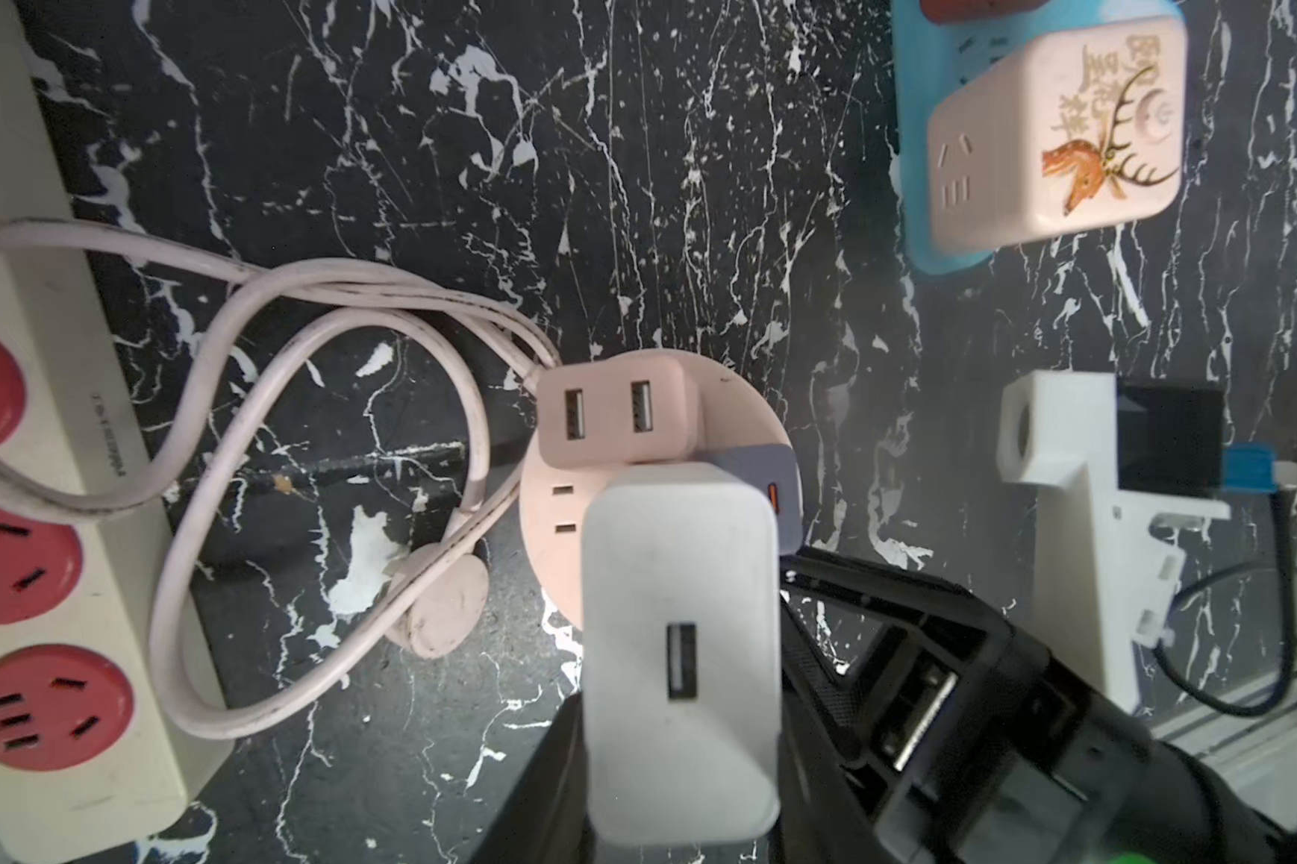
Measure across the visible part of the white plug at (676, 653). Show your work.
True size ~ 3.2 cm
Edges: (587, 654), (779, 653)
Size in the image = sqrt((779 - 587)**2 + (654 - 653)**2) = 192 px
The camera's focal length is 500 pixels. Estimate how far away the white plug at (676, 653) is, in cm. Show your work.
Distance = focal length * true size / size in the image = 500 * 3.2 / 192 = 8.3 cm
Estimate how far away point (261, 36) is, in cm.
16.0
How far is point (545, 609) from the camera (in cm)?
21.5
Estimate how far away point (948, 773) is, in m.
0.12
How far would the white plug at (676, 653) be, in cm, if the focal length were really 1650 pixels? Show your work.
Distance = focal length * true size / size in the image = 1650 * 3.2 / 192 = 27.5 cm
